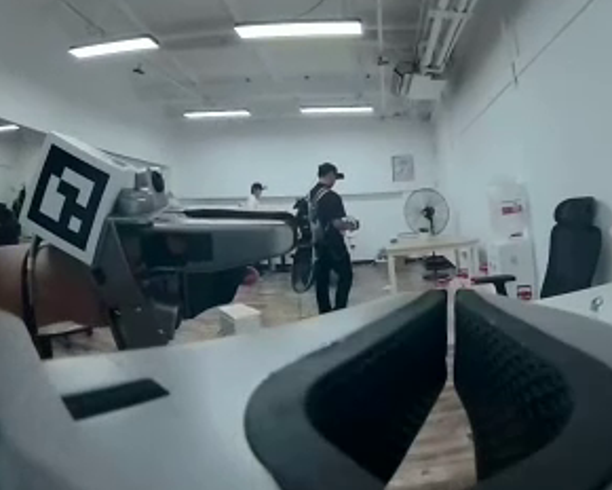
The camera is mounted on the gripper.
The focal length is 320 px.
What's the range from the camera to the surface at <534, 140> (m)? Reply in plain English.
The z-distance from the camera to the surface at <534, 140> is 1.74 metres.

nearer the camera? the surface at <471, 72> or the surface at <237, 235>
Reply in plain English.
Comparing how far the surface at <471, 72> and the surface at <237, 235> are from the camera, the nearer is the surface at <237, 235>.

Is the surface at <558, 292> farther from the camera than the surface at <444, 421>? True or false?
False

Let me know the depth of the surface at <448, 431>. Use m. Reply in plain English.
Looking through the camera, the surface at <448, 431> is about 1.59 metres away.

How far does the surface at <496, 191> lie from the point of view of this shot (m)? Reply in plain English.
Seen from the camera, the surface at <496, 191> lies at a depth of 2.12 metres.

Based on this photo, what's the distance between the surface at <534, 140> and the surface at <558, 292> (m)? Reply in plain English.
The surface at <534, 140> and the surface at <558, 292> are 1.12 metres apart.

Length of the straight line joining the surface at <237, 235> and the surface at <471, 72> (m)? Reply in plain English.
Going straight from the surface at <237, 235> to the surface at <471, 72> covers 3.82 metres.

